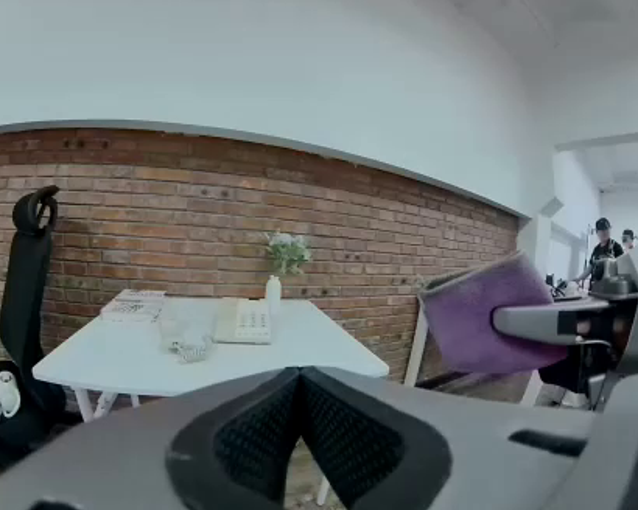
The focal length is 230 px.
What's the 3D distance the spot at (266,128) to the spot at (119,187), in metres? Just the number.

0.65

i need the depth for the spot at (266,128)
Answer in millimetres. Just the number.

822

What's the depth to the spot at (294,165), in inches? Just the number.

40

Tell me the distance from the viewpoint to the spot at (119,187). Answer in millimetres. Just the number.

732

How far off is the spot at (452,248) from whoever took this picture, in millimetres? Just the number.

1510

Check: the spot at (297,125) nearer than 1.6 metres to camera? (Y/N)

Y

